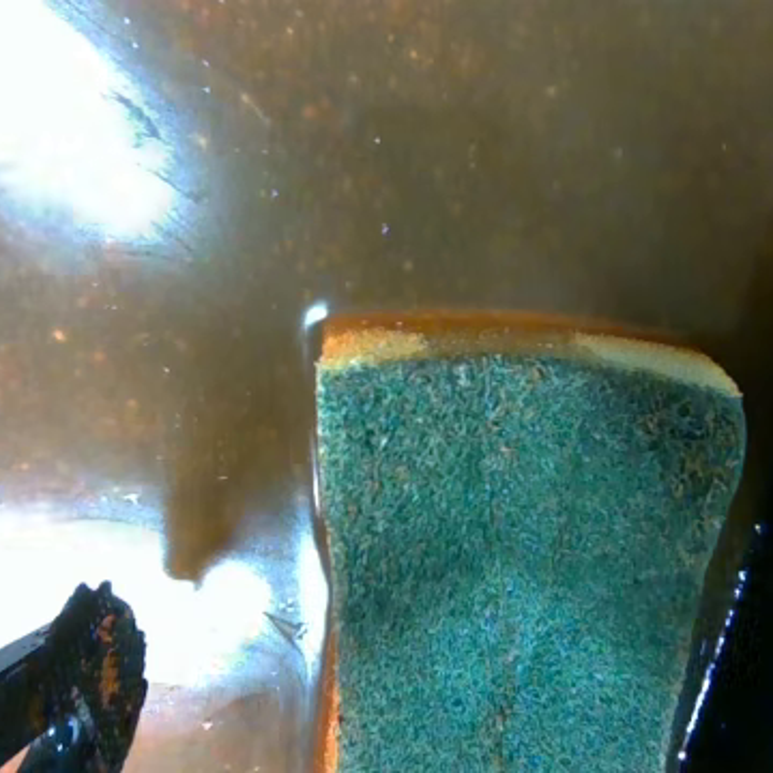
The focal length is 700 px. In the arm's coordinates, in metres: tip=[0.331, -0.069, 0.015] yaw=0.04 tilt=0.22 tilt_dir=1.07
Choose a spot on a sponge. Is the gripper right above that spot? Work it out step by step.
Sponge: pixel (531, 436)
Where the gripper would land: (472, 601)
Error right in the picture ≈ 0.008 m
Error up in the picture ≈ 0.026 m
Picture right, in the arm's axes = (cos(yaw), sin(yaw)) = (cos(0.04), sin(0.04)) = (0.999, 0.040)
Picture up, in the arm's axes = (-sin(yaw), cos(yaw)) = (-0.040, 0.999)
Move = error right * picture right + error up * picture up = 0.008 * (0.999, 0.040) + 0.026 * (-0.040, 0.999) = (0.007, 0.026) m
Target = tip + move = (0.331, -0.069) + (0.007, 0.026) = (0.338, -0.043) m
Distance to move = sqrt(0.007^2 + 0.026^2) = 0.027 m
Lined up (within 0.02 m)? 0.027 >= 0.02, so no
